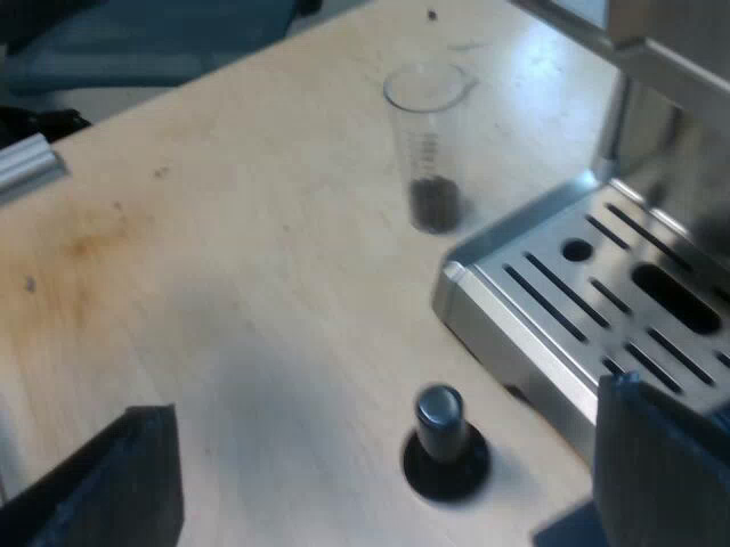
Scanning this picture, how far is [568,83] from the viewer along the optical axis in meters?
0.598

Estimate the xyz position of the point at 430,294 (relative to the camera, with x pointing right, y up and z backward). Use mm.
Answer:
(38, -6, -476)

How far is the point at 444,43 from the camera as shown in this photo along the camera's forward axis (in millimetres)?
655

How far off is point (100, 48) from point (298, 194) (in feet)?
3.062

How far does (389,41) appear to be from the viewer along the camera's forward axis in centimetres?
66.9

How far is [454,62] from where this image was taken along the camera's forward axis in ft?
2.086

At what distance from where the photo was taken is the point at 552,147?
1.809ft

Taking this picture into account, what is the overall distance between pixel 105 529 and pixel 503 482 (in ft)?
1.093

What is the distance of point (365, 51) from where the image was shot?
2.175 ft

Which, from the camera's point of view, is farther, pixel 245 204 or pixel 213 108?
pixel 213 108

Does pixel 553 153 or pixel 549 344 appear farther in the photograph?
pixel 553 153

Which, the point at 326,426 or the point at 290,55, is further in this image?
the point at 290,55

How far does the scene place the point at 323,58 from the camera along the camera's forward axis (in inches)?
26.17

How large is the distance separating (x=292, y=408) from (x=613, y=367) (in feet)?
0.629

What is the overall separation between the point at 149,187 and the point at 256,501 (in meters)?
0.298

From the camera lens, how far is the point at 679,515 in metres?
0.085

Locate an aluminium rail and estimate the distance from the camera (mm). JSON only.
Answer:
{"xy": [29, 165], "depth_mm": 593}

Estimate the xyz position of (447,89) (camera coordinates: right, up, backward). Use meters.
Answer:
(0.047, 0.127, -0.451)

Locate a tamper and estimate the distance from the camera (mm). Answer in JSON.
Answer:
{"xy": [443, 439], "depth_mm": 351}
